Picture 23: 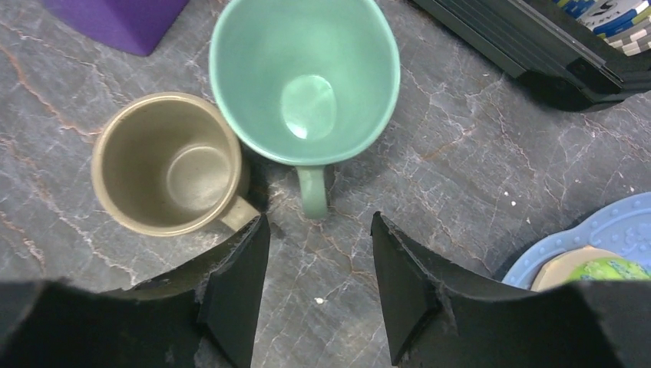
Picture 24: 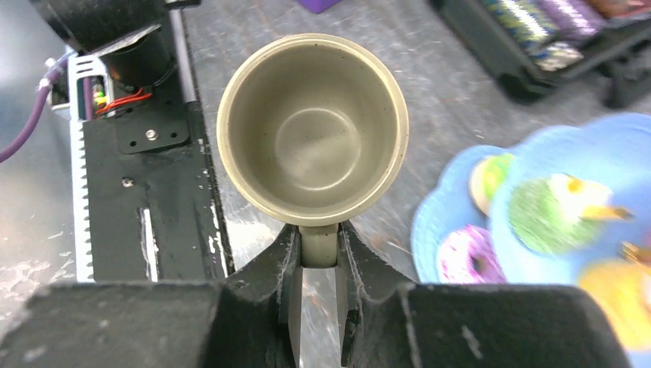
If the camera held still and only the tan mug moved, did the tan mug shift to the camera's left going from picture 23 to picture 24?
No
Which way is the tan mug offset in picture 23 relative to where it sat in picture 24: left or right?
Left
